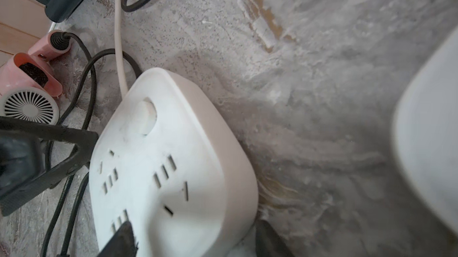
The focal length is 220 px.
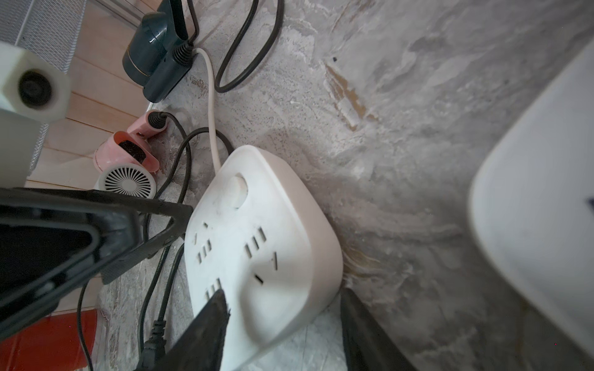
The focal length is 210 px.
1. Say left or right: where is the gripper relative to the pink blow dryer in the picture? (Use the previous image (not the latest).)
Right
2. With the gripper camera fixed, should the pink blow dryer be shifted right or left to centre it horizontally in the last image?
Right
